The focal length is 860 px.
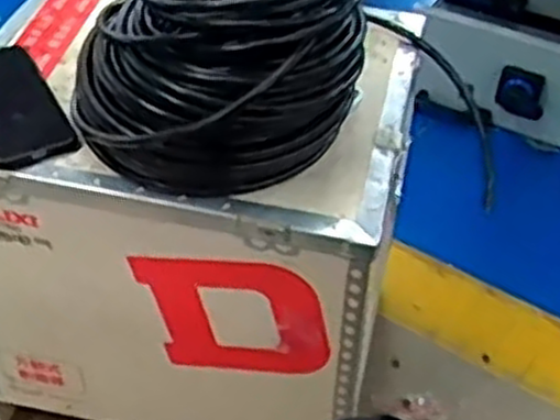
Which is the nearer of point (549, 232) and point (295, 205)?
point (295, 205)

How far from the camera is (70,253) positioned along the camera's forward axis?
32.56 inches

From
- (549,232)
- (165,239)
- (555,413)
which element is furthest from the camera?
(549,232)

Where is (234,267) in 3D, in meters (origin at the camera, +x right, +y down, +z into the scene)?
(-0.041, 0.053, 0.788)

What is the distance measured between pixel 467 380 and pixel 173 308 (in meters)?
0.50

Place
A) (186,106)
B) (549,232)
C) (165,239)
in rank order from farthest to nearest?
(549,232) > (165,239) > (186,106)

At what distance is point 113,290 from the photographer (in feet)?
2.80

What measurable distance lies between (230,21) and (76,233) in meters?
0.26

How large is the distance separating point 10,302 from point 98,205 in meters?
0.20

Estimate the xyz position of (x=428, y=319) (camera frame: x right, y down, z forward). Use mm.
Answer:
(216, 159, 1253)

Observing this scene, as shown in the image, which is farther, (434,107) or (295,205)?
(434,107)

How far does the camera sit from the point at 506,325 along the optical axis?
4.054ft

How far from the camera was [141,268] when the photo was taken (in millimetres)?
818

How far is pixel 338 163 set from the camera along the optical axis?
0.80 meters

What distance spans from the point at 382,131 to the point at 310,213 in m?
0.13

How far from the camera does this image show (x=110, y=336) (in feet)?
2.99

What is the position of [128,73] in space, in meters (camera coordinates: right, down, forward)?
(-0.128, -0.115, 0.727)

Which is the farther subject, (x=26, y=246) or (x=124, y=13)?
(x=26, y=246)

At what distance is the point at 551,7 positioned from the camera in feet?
4.88

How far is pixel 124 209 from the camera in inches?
30.38

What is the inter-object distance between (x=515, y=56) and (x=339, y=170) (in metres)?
0.78

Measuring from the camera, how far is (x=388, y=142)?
0.82m

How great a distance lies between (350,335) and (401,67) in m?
0.29
